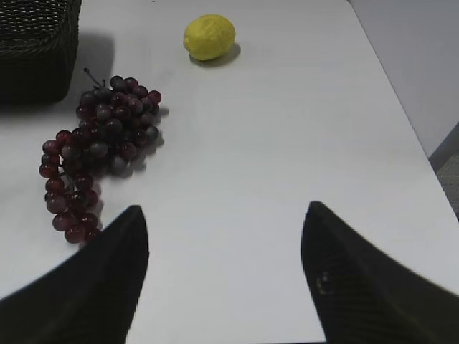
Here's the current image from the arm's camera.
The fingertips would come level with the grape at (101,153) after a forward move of 0.234 metres.
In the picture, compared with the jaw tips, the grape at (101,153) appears higher.
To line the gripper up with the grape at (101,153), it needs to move 0.125 metres to the left.
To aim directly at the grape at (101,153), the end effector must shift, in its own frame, down.
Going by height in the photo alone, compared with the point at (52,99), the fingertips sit lower.
